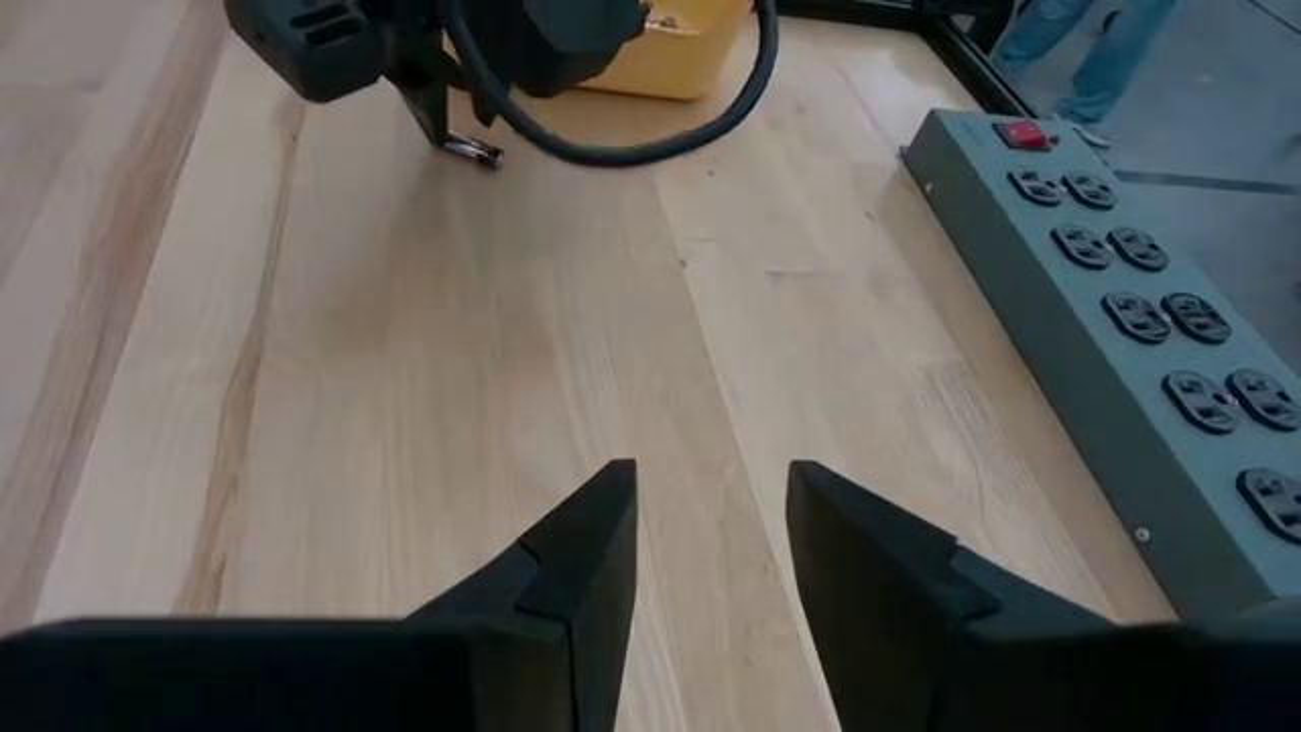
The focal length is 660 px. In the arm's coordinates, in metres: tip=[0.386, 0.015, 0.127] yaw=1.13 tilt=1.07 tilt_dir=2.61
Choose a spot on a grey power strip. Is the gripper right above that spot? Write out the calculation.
Grey power strip: at (1171, 389)
Where the gripper would land: (621, 695)
Error right in the image ≈ 0.240 m
Error up in the image ≈ 0.127 m
Image right, in the arm's axes = (cos(yaw), sin(yaw)) = (cos(1.13), sin(1.13)) = (0.427, 0.904)
Image up, in the arm's axes = (-sin(yaw), cos(yaw)) = (-0.904, 0.427)
Move = error right × image right + error up × image up = 0.240 × (0.427, 0.904) + 0.127 × (-0.904, 0.427) = (-0.012, 0.271) m
New position = tip + move = (0.386, 0.015) + (-0.012, 0.271) = (0.374, 0.286) m
Length of the move = √((-0.012)² + 0.271²) = 0.271 m
Lined up (within 0.02 m)? 0.271 ≥ 0.02, so no
